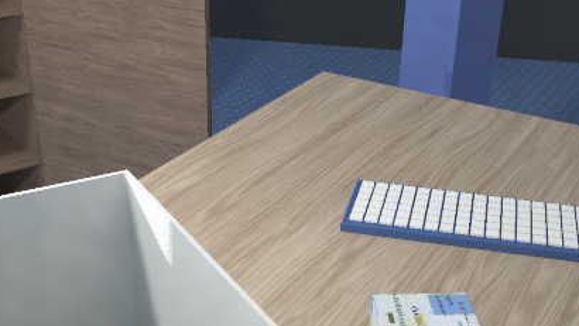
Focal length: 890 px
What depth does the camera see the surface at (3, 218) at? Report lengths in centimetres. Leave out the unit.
71.6
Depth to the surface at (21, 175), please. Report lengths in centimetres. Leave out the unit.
207.2
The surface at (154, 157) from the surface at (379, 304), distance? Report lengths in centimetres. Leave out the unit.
120.9
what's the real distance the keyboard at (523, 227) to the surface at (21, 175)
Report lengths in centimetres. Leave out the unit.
132.9
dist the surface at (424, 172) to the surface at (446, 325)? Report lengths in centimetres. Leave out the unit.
69.4
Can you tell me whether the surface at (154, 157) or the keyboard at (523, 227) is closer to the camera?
keyboard at (523, 227)
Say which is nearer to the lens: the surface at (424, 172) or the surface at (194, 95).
surface at (424, 172)
